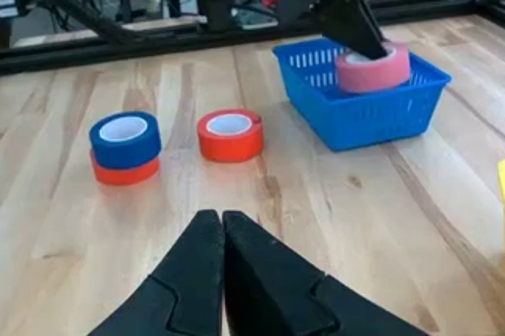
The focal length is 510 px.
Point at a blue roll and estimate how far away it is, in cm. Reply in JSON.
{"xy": [127, 132], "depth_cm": 44.7}
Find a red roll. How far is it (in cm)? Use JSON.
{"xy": [232, 130], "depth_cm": 47.0}
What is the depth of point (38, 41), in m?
0.838
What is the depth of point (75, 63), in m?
0.758
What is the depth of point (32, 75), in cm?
74.9
